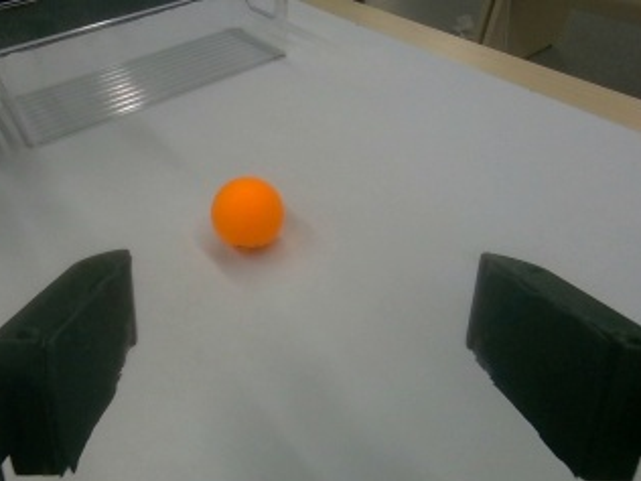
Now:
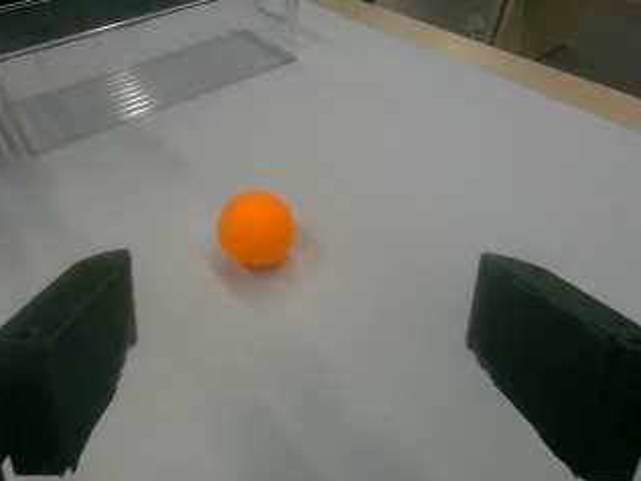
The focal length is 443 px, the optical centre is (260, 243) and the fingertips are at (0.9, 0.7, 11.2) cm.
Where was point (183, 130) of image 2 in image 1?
[176, 123]
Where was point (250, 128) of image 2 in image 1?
[242, 121]
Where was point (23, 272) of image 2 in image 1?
[24, 262]
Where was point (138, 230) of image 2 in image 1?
[135, 218]
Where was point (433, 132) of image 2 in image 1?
[420, 125]
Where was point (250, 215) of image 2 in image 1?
[241, 200]
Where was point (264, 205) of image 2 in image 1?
[255, 191]
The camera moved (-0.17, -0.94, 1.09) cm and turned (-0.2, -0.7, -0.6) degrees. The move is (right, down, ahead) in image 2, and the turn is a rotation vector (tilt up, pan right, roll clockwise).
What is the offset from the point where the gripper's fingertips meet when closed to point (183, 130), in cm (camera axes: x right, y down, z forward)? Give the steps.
Match in image 1: (176, 123)
Lens distortion: small
Corrected for the turn = (176, 123) rotated by (0.2, 0.7, 0.6) degrees = (183, 121)
Parallax in y = 121 − 130 = -9 px, too small to triangulate
Estimated depth ≈ 34.2 cm
Right of the camera = (x − centre x) × depth / focal length = (183 − 260) × 34.2 / 443 = -5.9 cm
Down from the camera = (y − centre y) × depth / focal length = (130 − 243) × 34.2 / 443 = -8.7 cm
From the fingertips = (right, down, depth) − fingertips = (-5.9, -8.7, 34.2) − (0.9, 0.7, 11.2) = (-6.8, -9.4, 23.0) cm
Is that point where the fingertips would close? no
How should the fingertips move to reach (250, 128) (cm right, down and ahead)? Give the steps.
Match in image 1: (242, 121)
Lens distortion: small
Corrected for the turn = (242, 121) rotated by (0.2, 0.7, 0.6) degrees = (249, 119)
Parallax in y = 119 − 128 = -9 px, too small to triangulate
Estimated depth ≈ 33.9 cm
Right of the camera = (x − centre x) × depth / focal length = (250 − 260) × 33.9 / 443 = -0.8 cm
Down from the camera = (y − centre y) × depth / focal length = (128 − 243) × 33.9 / 443 = -8.8 cm
From the fingertips = (right, down, depth) − fingertips = (-0.8, -8.8, 33.9) − (0.9, 0.7, 11.2) = (-1.7, -9.5, 22.7) cm
Is that point where the fingertips would close? no
